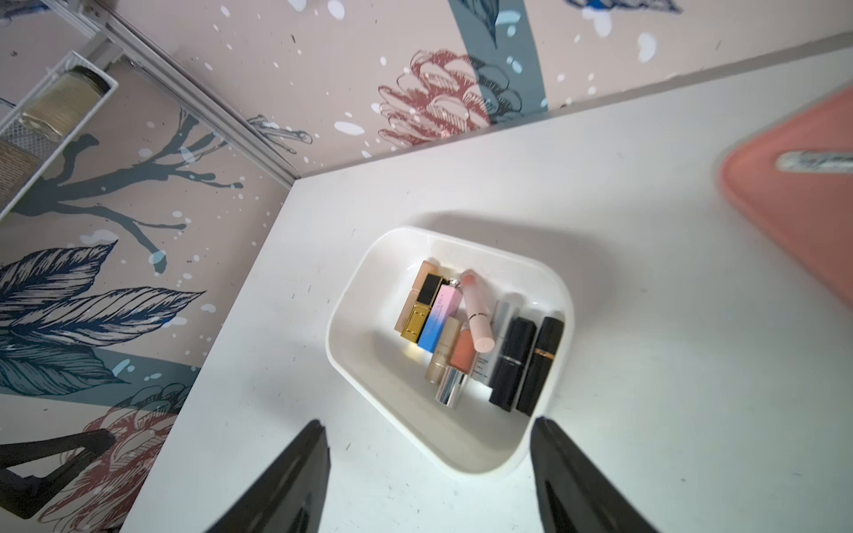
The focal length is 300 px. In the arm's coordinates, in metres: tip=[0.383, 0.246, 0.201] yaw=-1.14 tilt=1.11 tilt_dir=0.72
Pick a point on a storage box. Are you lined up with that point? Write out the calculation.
Storage box: pixel (475, 439)
Where the gripper would land, going straight down: (549, 456)
Gap right in the image ≈ -0.062 m
Gap up in the image ≈ 0.013 m
Image right, in the arm's axes = (cos(yaw), sin(yaw)) = (cos(-1.14), sin(-1.14)) = (0.418, -0.909)
Image up, in the arm's axes = (-sin(yaw), cos(yaw)) = (0.909, 0.418)
Move = gap right × image right + gap up × image up = -0.062 × (0.418, -0.909) + 0.013 × (0.909, 0.418) = (-0.014, 0.062) m
Goal = tip + move = (0.383, 0.246) + (-0.014, 0.062) = (0.369, 0.308) m
Length of the move = √((-0.014)² + 0.062²) = 0.064 m
Lined up (within 0.02 m)? 0.064 ≥ 0.02, so no
